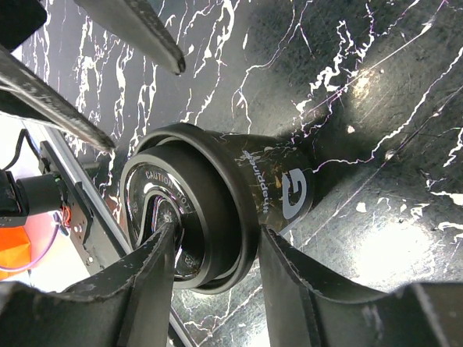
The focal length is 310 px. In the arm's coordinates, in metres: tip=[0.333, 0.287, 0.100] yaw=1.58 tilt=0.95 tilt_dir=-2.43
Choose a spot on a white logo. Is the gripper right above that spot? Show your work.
White logo: at (290, 210)
Where the gripper would land: (218, 230)
Gap right in the image ≈ 0.013 m
Gap up in the image ≈ 0.003 m
Image right, in the arm's axes = (cos(yaw), sin(yaw)) = (cos(1.58), sin(1.58)) = (-0.009, 1.000)
Image up, in the arm's axes = (-sin(yaw), cos(yaw)) = (-1.000, -0.009)
Move = gap right × image right + gap up × image up = 0.013 × (-0.009, 1.000) + 0.003 × (-1.000, -0.009) = (-0.003, 0.013) m
Goal = tip + move = (0.333, 0.287) + (-0.003, 0.013) = (0.330, 0.300) m
Length of the move = √((-0.003)² + 0.013²) = 0.013 m
Lined up (within 0.02 m)? 0.013 < 0.02, so yes
